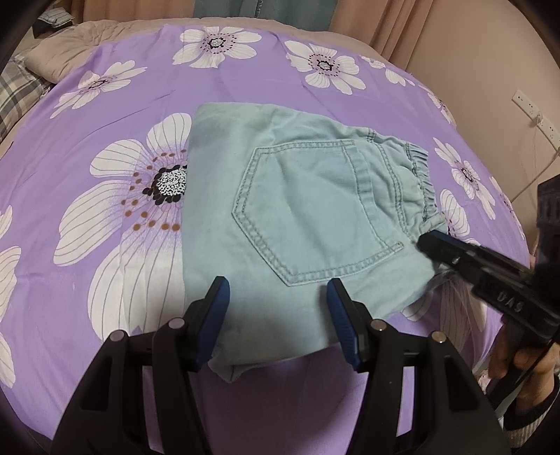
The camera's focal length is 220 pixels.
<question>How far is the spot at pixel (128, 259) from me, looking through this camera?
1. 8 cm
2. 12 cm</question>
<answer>2. 12 cm</answer>
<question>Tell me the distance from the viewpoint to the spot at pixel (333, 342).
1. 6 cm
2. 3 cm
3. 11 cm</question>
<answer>3. 11 cm</answer>
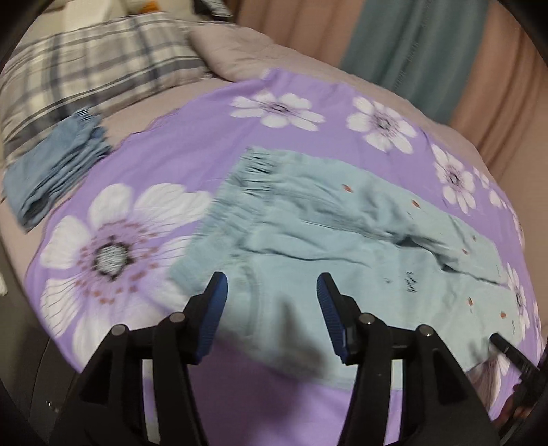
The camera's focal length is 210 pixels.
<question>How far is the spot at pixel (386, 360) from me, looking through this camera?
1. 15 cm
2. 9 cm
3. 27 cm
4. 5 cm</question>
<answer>4. 5 cm</answer>
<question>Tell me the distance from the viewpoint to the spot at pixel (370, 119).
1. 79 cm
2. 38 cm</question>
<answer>2. 38 cm</answer>
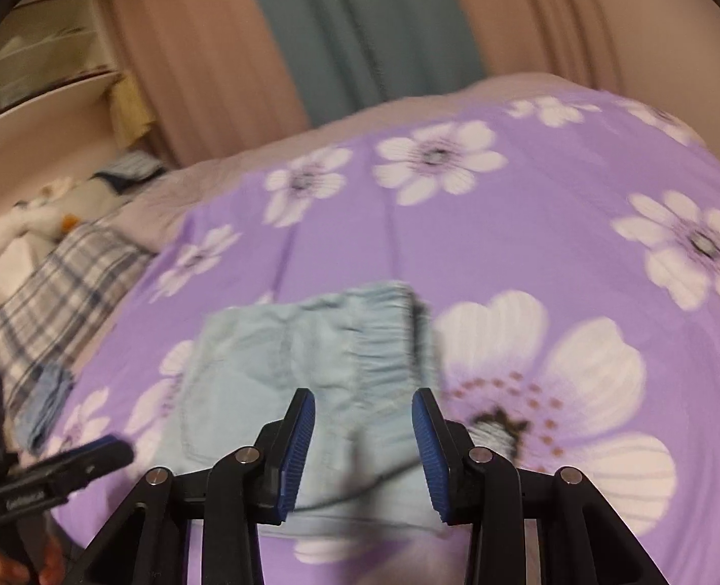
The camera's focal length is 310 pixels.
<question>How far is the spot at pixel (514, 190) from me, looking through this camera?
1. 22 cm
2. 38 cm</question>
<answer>2. 38 cm</answer>
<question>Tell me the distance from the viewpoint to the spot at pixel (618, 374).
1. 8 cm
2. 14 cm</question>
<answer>2. 14 cm</answer>
